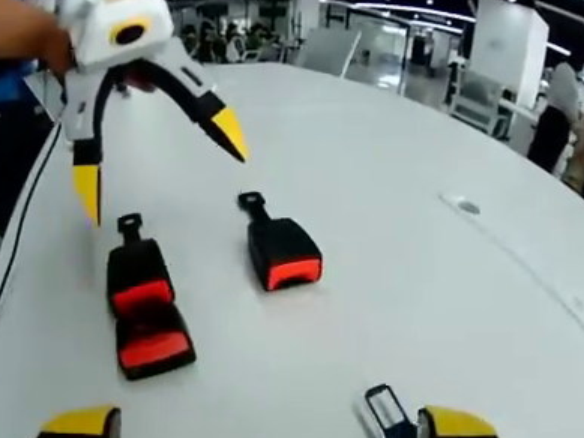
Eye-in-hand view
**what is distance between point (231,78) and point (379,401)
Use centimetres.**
124.0

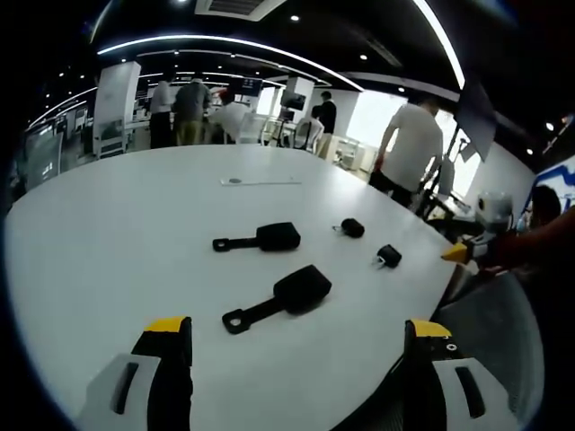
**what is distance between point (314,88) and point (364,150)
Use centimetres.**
350.1

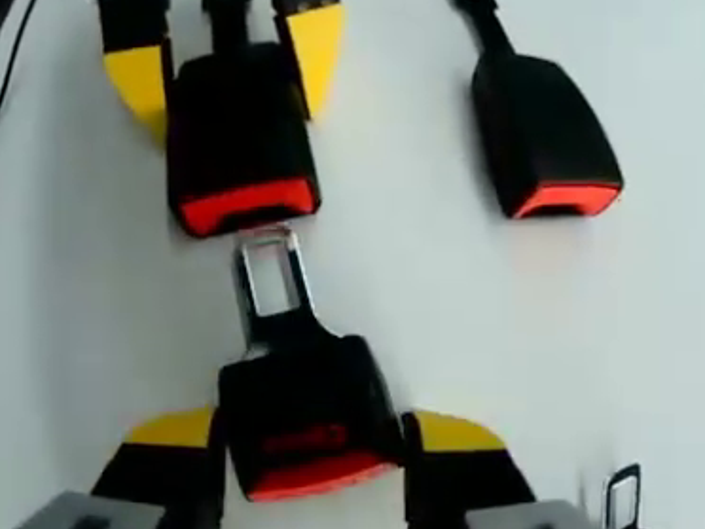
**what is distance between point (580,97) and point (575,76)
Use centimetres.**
6.0

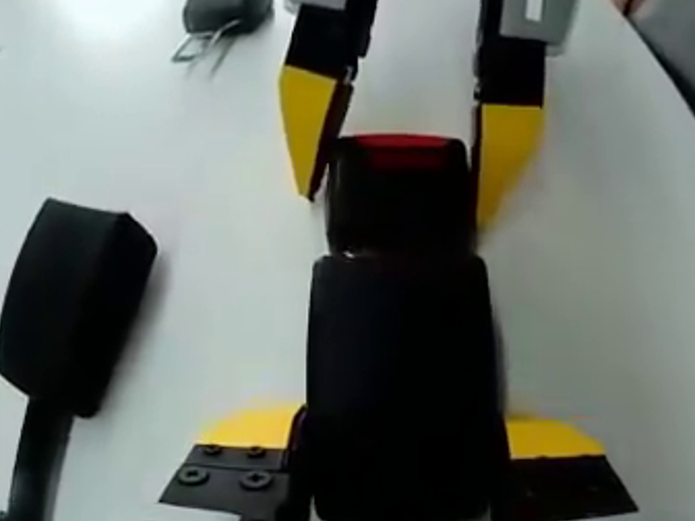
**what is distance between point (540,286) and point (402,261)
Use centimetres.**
6.1

